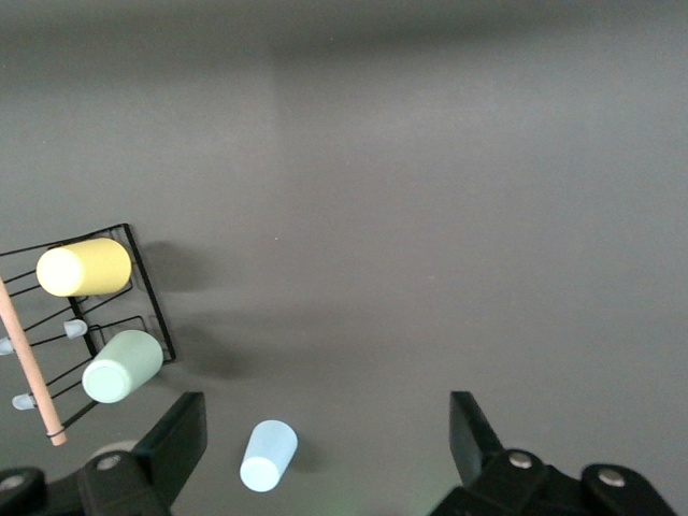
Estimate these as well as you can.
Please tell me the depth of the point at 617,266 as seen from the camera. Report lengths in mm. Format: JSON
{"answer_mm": 573}
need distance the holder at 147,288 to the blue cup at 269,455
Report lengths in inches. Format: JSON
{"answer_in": 12.1}
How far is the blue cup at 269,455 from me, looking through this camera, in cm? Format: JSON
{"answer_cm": 59.2}
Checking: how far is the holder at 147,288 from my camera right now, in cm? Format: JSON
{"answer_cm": 63.1}
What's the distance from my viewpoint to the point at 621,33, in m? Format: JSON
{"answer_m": 0.517}
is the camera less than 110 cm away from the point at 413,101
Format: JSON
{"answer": true}
